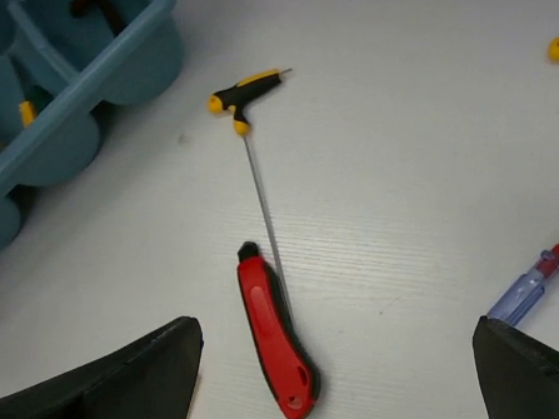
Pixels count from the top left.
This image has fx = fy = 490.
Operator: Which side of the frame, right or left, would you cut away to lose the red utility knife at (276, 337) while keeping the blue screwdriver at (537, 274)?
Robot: left
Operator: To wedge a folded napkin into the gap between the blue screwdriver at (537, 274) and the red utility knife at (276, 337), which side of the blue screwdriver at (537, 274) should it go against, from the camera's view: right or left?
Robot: left
